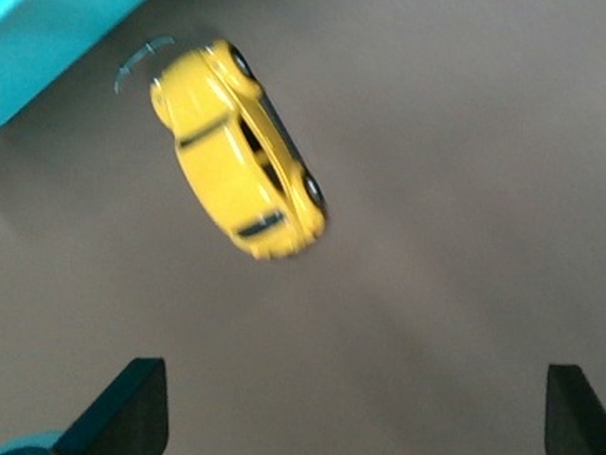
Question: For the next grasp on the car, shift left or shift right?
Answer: left

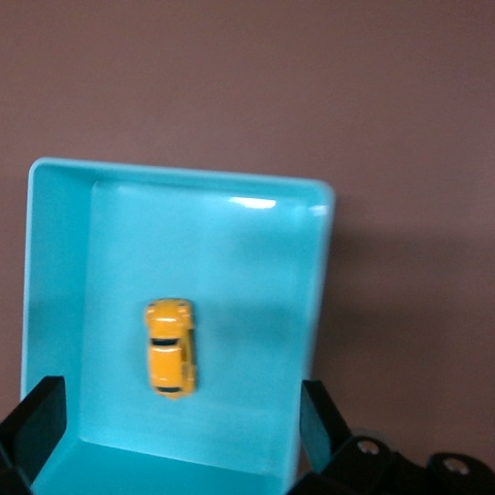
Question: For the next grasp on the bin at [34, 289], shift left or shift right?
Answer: left

